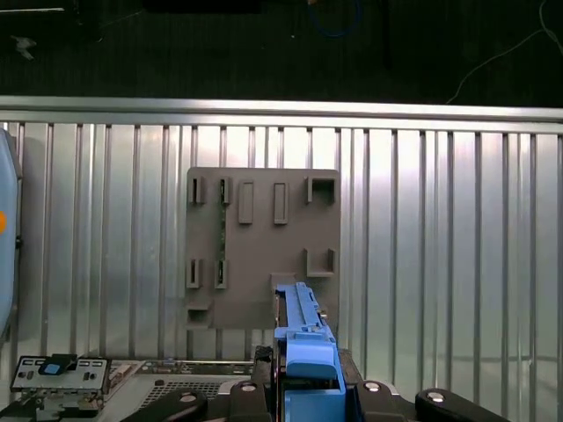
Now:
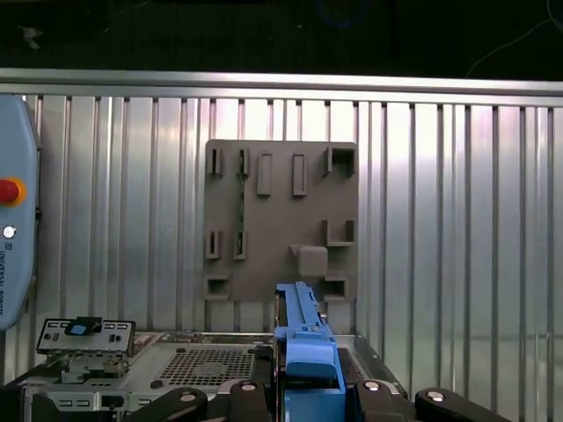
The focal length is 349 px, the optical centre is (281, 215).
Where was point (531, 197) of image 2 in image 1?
[514, 223]
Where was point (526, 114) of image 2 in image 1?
[509, 141]
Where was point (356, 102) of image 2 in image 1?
[338, 128]
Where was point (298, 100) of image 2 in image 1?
[280, 127]
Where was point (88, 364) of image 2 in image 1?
[63, 401]
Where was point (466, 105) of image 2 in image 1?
[449, 131]
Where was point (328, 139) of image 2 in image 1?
[310, 166]
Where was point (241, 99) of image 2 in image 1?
[223, 126]
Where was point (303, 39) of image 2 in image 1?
[297, 49]
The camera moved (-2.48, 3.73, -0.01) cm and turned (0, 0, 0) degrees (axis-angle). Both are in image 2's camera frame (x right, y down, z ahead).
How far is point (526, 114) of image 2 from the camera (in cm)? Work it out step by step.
In image 1: (509, 141)
Lens distortion: small
Corrected for the turn = (509, 141) rotated by (0, 0, 0) degrees = (509, 141)
Disparity in y = 141 - 114 = 27 px
Pixels from centre = 141 - 215 = -74 px
Depth = (focal length * move down - pixels from centre * move ahead) / disparity = (349 * 3.73 - (-74) * (-0.01)) / 27 = (1301.77 - 0.74) / 27 = 1301.03 / 27 = 48.2 cm
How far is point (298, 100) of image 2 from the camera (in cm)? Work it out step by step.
In image 1: (280, 127)
Lens distortion: small
Corrected for the turn = (280, 127) rotated by (0, 0, 0) degrees = (280, 127)
Disparity in y = 127 - 100 = 27 px
Pixels from centre = 127 - 215 = -88 px
Depth = (focal length * move down - pixels from centre * move ahead) / disparity = (349 * 3.73 - (-88) * (-0.01)) / 27 = (1301.77 - 0.88) / 27 = 1300.89 / 27 = 48.2 cm
